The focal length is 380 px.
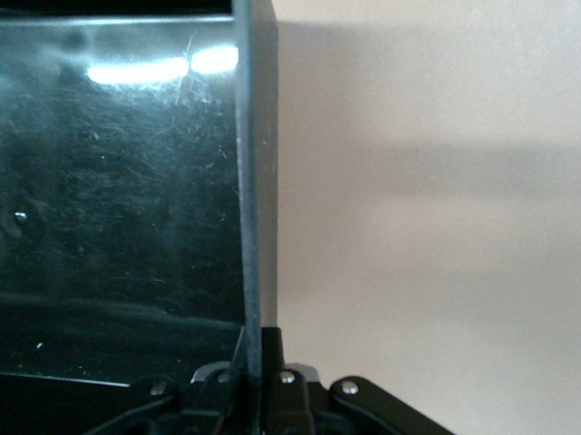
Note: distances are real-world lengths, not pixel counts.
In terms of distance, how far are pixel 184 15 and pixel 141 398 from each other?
17.7 cm

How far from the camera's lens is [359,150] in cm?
21.5

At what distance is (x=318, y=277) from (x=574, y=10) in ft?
0.650

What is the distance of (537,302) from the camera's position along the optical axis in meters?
0.243

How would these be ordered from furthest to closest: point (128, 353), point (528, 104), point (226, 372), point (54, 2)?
point (128, 353)
point (528, 104)
point (54, 2)
point (226, 372)

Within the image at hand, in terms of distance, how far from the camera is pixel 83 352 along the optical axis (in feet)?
0.816

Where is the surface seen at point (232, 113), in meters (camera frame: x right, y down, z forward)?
(-0.032, -0.057, 0.205)

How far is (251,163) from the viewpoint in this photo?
102 millimetres

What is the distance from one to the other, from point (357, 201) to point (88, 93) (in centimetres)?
16.5

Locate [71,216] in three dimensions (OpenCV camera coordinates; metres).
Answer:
(-0.136, -0.001, 0.232)

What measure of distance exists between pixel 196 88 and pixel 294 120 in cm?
5.6

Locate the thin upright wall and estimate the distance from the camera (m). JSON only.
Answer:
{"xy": [253, 174], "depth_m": 0.104}

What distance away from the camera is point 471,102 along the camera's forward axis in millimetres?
204

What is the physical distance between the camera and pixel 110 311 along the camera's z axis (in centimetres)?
24.8

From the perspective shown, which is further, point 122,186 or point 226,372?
point 122,186

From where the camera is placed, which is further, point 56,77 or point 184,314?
point 184,314

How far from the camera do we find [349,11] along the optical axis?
191 millimetres

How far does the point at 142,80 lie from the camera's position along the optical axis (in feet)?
0.663
